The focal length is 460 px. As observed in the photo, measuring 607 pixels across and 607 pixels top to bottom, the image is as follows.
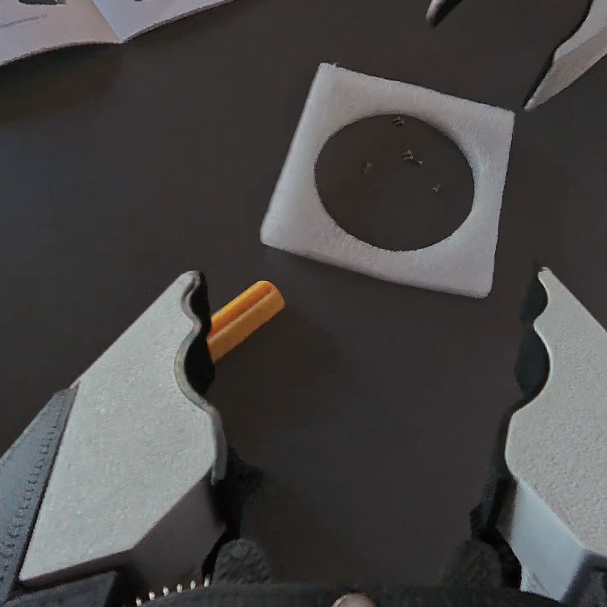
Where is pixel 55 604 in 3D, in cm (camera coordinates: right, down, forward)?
(-2.9, 3.7, 6.1)

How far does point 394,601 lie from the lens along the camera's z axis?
5.1 centimetres

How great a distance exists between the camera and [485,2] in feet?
0.970

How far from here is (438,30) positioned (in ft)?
0.945

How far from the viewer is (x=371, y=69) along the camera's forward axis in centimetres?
27.8

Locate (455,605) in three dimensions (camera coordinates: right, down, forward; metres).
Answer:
(0.018, 0.034, 0.049)

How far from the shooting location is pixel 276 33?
29.1 centimetres

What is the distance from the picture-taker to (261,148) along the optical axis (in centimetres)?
26.0

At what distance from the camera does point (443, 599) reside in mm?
50

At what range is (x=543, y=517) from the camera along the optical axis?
0.196 feet

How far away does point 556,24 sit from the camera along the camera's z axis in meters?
0.287
